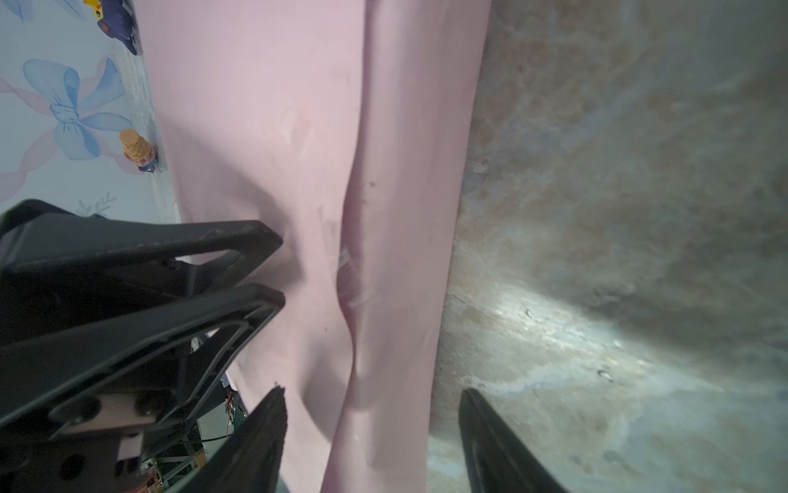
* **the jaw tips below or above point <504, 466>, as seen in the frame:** above
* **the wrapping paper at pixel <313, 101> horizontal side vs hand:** left
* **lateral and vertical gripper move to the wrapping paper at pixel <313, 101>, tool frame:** left: 15 millimeters, up: 87 millimeters
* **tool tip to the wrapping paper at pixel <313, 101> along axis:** 8 millimeters
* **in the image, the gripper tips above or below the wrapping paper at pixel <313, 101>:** below
